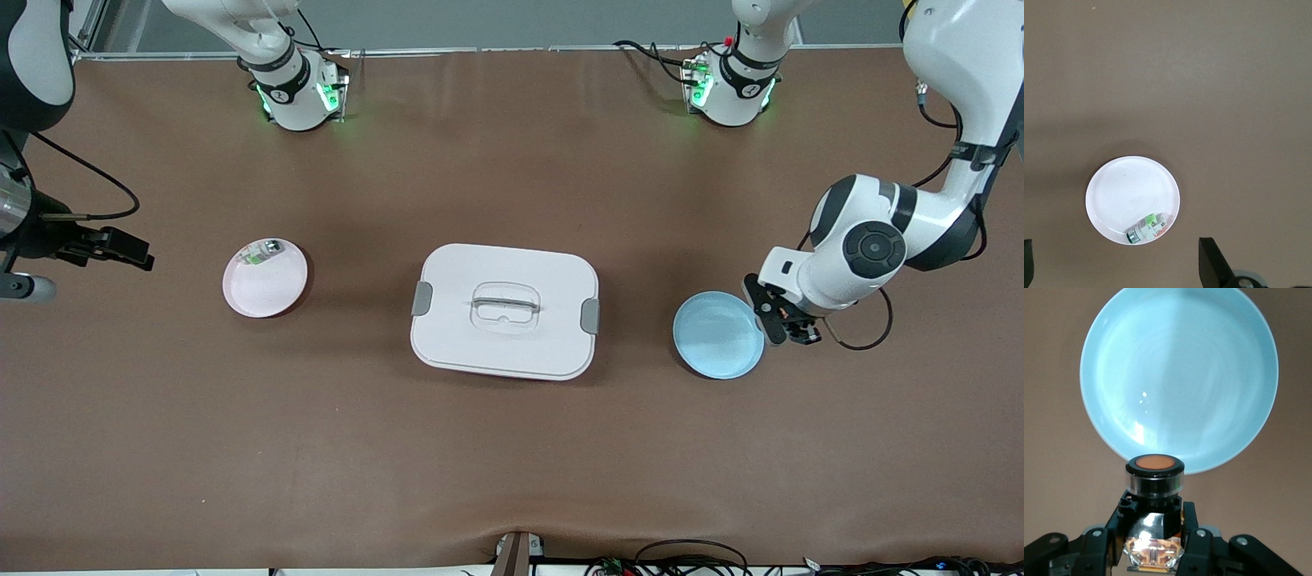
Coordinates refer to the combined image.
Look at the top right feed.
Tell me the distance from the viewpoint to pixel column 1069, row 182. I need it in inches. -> 21.4
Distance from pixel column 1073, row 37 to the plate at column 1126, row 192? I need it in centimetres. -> 30.9
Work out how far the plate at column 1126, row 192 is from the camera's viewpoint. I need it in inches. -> 21.9
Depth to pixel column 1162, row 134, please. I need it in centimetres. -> 54.9
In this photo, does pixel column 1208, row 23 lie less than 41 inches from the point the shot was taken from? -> yes
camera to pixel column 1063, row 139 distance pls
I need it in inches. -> 20.7
